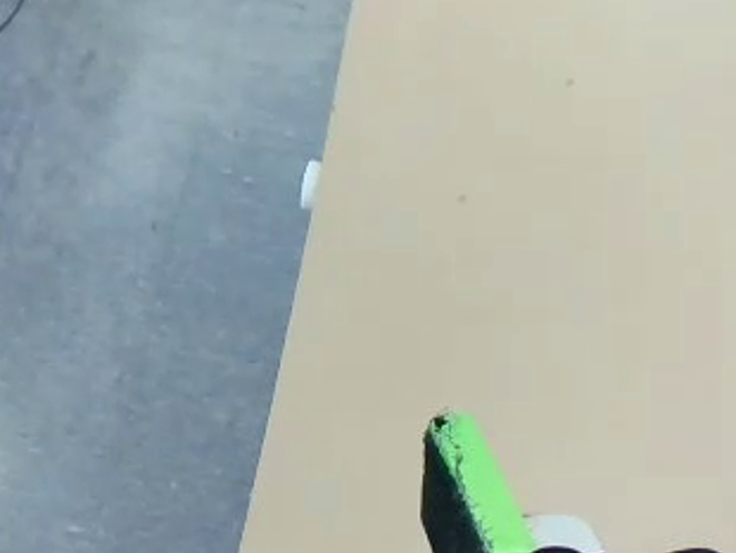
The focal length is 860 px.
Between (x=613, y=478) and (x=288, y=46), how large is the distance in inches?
46.61

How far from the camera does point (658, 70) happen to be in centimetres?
47.7

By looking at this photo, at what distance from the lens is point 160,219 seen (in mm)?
1359

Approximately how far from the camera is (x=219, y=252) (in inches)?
53.11

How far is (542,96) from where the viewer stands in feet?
1.528

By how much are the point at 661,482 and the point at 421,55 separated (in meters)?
0.261

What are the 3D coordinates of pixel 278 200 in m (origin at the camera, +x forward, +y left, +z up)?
(1.376, 0.142, 0.122)

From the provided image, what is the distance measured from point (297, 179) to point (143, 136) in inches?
10.74

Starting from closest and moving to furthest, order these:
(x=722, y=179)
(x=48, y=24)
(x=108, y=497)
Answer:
1. (x=722, y=179)
2. (x=108, y=497)
3. (x=48, y=24)

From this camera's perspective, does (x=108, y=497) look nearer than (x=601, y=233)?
No

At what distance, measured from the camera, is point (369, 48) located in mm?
465

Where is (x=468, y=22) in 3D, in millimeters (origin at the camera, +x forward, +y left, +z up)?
(475, -60, 143)

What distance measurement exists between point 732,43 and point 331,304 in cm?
29.5

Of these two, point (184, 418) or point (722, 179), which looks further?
point (184, 418)

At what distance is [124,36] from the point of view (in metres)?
1.447

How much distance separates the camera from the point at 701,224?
45.3cm

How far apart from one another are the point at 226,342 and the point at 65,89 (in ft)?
1.774

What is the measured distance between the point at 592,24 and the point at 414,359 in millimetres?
224

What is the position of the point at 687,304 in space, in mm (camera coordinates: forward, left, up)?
(440, -171, -17)

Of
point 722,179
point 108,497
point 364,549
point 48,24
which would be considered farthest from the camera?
point 48,24

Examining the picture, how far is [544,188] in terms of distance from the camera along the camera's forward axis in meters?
0.451

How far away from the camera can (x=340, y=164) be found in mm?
445

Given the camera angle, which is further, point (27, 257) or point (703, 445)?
point (27, 257)
